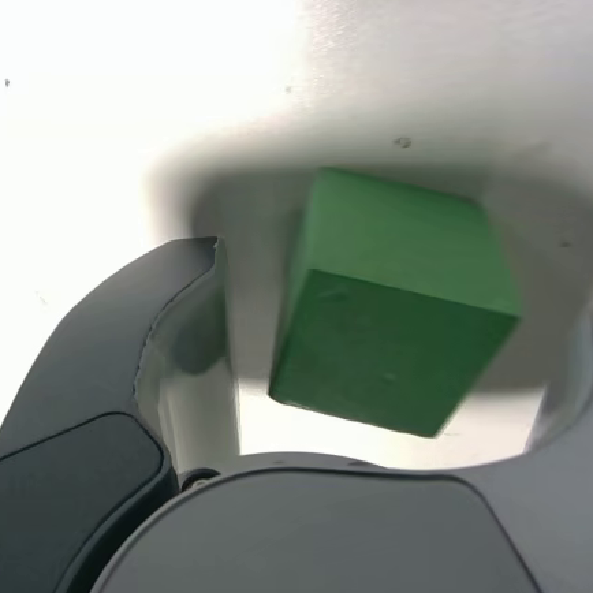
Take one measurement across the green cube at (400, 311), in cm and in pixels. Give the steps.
Actual size ≈ 5.3 cm
Edges: (374, 423), (429, 191)
Size in the image = √((429 - 374)² + (423 - 191)²) = 238 px
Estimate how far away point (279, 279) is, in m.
0.149
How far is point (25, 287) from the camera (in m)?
0.170
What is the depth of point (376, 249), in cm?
10.0
